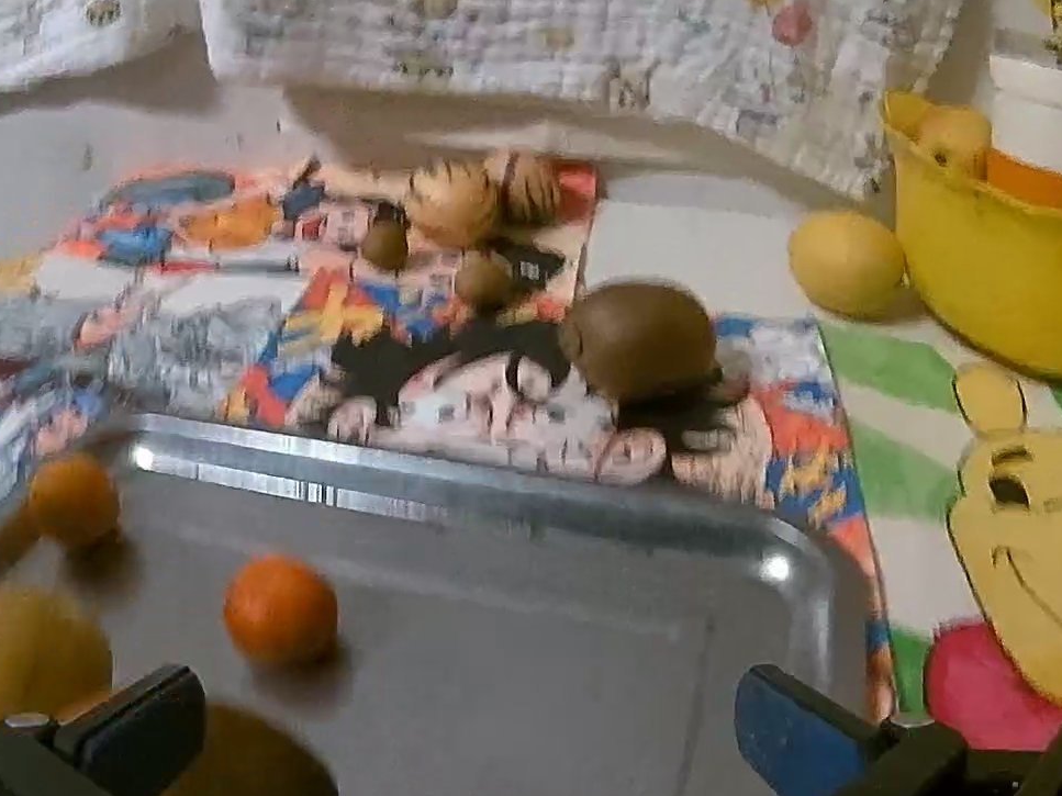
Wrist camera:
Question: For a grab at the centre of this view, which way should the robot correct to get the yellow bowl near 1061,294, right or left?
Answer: Right.

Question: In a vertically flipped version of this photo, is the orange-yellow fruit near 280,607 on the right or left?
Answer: Left.

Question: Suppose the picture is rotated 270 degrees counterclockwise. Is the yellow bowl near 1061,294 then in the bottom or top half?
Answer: Bottom.

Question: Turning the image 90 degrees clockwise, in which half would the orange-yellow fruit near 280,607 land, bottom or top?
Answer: Top.

